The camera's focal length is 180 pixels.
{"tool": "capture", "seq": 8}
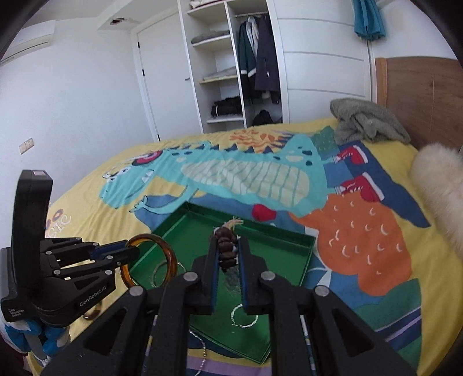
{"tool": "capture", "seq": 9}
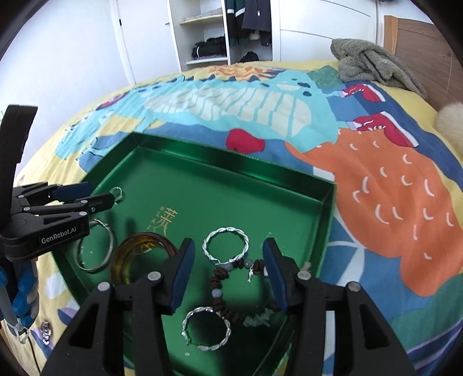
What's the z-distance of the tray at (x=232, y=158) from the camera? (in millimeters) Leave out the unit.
193
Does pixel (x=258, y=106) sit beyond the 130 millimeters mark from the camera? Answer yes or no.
yes
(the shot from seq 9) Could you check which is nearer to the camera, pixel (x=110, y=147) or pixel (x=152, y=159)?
pixel (x=152, y=159)
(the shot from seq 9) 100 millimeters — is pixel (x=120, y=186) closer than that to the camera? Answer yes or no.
no
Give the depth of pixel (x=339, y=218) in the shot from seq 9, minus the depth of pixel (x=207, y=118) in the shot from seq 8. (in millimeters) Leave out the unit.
-1399
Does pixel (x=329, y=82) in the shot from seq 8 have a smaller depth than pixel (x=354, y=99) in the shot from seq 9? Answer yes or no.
no
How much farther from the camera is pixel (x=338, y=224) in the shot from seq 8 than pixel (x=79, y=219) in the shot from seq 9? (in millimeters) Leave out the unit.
195
